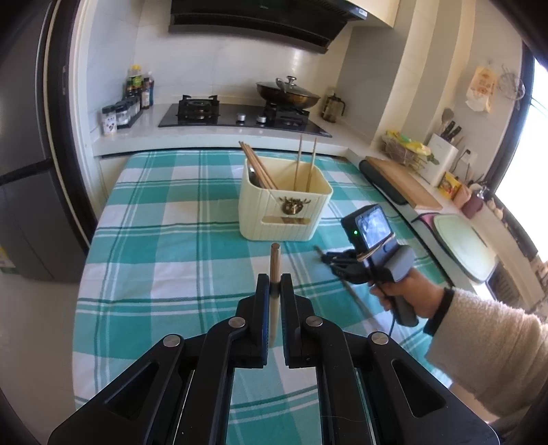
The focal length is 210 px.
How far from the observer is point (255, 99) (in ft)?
3.618

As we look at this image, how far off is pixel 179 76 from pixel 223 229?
1.020 m

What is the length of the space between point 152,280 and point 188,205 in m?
0.205

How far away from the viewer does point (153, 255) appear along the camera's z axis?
13.45 inches

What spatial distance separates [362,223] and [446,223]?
21.02 inches

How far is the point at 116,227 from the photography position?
363 mm

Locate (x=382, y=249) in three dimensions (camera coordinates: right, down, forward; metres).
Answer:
(0.162, 0.033, 0.281)

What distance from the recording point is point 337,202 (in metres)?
0.600

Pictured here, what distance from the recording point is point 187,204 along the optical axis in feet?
1.505

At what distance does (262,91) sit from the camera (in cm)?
83.0

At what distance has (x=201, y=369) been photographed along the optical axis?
4.8cm

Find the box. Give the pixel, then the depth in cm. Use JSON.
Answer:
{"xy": [285, 209], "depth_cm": 37.6}

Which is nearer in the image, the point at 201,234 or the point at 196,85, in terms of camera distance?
the point at 201,234

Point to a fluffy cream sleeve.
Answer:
[486, 342]

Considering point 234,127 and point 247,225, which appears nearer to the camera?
point 247,225

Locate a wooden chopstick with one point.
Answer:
(275, 260)

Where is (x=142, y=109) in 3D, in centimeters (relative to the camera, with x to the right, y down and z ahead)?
(-66.2, -60.1, 81.0)

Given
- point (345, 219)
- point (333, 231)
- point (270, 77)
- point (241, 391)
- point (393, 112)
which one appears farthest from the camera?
point (270, 77)

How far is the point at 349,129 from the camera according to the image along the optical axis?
43.65 inches

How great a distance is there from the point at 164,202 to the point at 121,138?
1.230 feet
